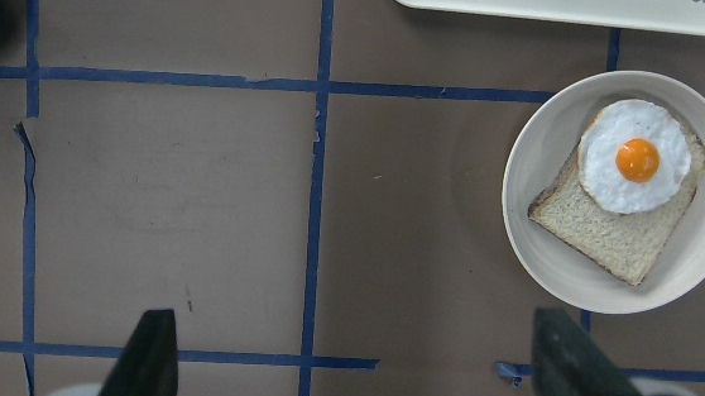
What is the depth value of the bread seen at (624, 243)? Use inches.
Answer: 18.9 inches
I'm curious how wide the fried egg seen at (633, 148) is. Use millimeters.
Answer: 91 millimeters
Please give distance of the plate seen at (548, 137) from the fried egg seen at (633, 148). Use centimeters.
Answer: 6.3 centimeters
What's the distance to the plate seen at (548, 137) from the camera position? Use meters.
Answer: 0.488 meters
